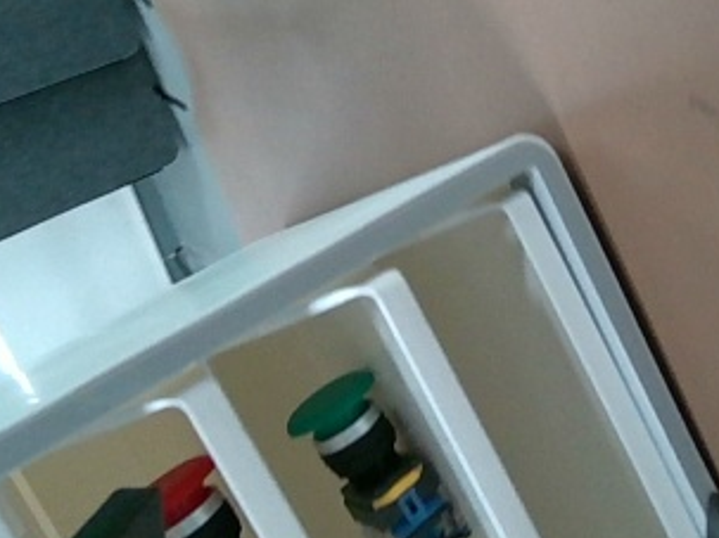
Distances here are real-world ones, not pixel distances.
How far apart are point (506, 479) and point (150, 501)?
18.9cm

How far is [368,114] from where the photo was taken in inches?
18.50

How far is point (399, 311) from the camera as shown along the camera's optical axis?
307 millimetres

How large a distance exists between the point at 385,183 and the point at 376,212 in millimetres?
164

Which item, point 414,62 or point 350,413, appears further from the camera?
point 414,62

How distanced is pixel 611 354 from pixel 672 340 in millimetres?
25

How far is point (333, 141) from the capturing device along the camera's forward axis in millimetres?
525

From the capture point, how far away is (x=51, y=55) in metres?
0.92

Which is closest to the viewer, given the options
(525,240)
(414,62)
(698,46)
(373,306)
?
(698,46)

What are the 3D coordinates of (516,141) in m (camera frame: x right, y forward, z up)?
(0.058, 0.335, 0.047)

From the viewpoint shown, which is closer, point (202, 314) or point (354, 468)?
point (202, 314)

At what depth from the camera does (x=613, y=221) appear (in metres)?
0.34

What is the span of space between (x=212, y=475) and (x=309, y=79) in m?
0.24

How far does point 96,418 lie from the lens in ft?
0.91

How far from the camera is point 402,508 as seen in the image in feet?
1.17

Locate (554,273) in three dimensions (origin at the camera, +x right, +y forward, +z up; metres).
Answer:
(0.074, 0.345, -0.002)

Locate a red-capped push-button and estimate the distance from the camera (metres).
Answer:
[188,498], 0.335 metres

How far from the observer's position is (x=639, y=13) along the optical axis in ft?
0.90
